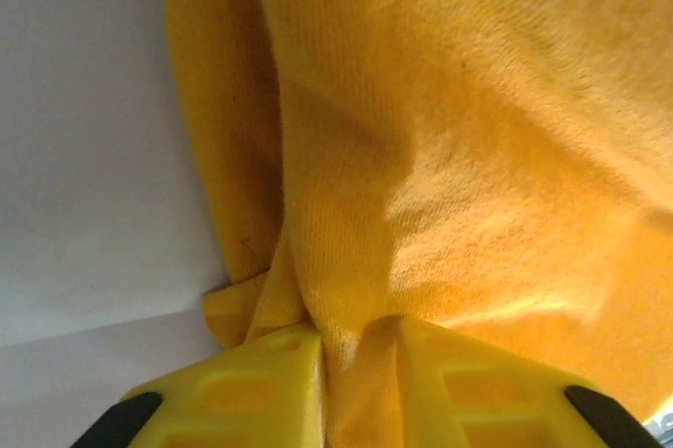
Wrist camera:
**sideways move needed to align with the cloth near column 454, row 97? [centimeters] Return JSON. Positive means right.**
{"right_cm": 1.6}

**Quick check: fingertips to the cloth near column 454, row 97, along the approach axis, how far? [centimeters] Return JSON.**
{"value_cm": 0.9}

